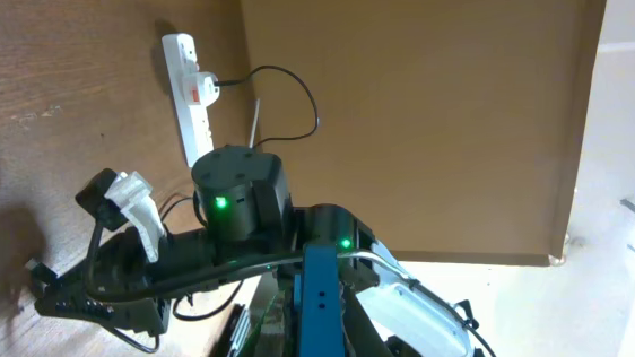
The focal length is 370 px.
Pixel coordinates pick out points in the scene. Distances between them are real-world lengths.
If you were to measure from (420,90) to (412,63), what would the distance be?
67 mm

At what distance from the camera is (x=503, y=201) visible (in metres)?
0.939

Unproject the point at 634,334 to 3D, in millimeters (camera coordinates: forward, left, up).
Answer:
(2580, -2252, -1112)

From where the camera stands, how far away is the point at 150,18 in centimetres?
50.9

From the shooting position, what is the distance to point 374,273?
336 mm

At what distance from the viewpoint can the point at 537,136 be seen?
2.842 ft

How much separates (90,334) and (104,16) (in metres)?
0.352

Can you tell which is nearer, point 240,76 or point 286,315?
point 286,315

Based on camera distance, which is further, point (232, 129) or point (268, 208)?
point (232, 129)

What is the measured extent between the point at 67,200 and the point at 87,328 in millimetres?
135

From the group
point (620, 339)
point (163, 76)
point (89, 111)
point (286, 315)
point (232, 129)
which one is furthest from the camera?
point (620, 339)

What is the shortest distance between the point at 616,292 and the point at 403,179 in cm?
261.7

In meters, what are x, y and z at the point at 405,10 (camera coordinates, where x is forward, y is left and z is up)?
(0.826, -0.199, 0.381)

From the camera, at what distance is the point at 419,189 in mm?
971

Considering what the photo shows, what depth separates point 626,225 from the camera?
2.393 m

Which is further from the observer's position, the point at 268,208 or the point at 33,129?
the point at 33,129

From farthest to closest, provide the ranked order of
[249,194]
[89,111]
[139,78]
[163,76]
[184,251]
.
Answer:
1. [163,76]
2. [139,78]
3. [89,111]
4. [184,251]
5. [249,194]

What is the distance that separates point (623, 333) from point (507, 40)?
9.822 feet

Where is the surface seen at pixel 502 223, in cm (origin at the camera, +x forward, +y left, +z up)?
(96.2, -48.7, -11.8)

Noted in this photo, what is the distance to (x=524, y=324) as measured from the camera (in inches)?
112.12

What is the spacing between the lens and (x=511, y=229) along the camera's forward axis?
964 mm

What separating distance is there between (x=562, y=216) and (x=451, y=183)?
0.286 meters

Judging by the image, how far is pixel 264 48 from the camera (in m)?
0.918
